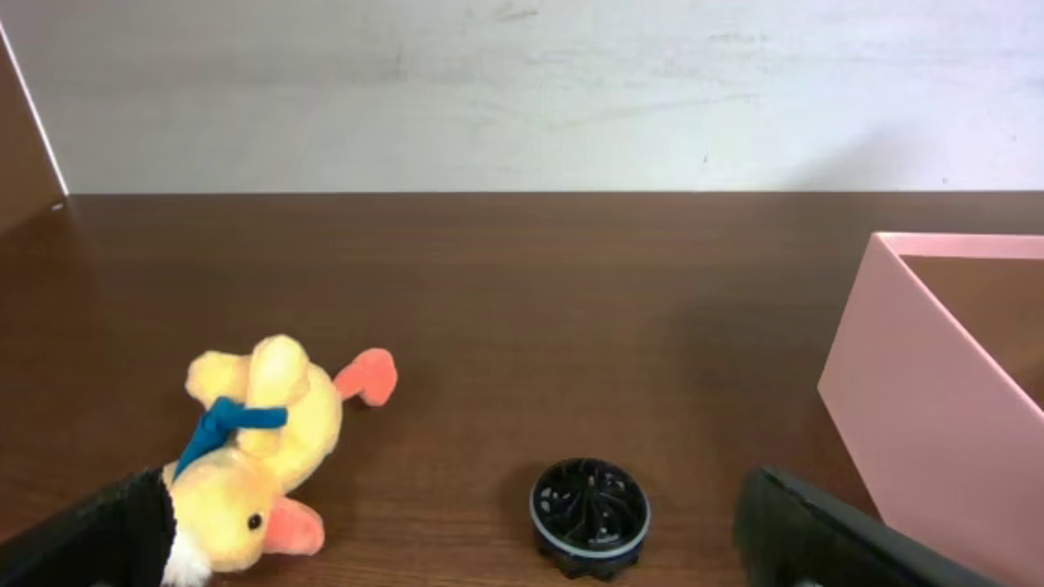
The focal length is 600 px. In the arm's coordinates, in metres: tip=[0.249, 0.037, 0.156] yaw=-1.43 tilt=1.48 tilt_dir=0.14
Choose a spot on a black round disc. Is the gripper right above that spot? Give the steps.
Black round disc: at (591, 508)
Where the gripper would land: below the image
Offset right in the image: about 0.052 m
Offset up in the image: about 0.111 m
Image right, in the arm's axes = (cos(yaw), sin(yaw)) = (cos(-1.43), sin(-1.43)) = (0.140, -0.990)
Image up, in the arm's axes = (-sin(yaw), cos(yaw)) = (0.990, 0.140)
Move = offset right * image right + offset up * image up = 0.052 * (0.140, -0.990) + 0.111 * (0.990, 0.140) = (0.117, -0.036) m
New position = tip + move = (0.249, 0.037) + (0.117, -0.036) = (0.366, 0.001) m
Distance to move = sqrt(0.117^2 + (-0.036)^2) = 0.122 m
Lined up (within 0.02 m)? 0.122 >= 0.02, so no
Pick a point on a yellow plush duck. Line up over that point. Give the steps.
Yellow plush duck: at (259, 453)
Where the gripper would land: below the image
Offset right in the image: about -0.095 m
Offset up in the image: about 0.128 m
Image right, in the arm's axes = (cos(yaw), sin(yaw)) = (cos(-1.43), sin(-1.43)) = (0.140, -0.990)
Image up, in the arm's axes = (-sin(yaw), cos(yaw)) = (0.990, 0.140)
Move = offset right * image right + offset up * image up = -0.095 * (0.140, -0.990) + 0.128 * (0.990, 0.140) = (0.113, 0.112) m
New position = tip + move = (0.249, 0.037) + (0.113, 0.112) = (0.362, 0.149) m
Distance to move = sqrt(0.113^2 + 0.112^2) = 0.159 m
Lined up before moving (within 0.02 m)? 0.159 >= 0.02, so no
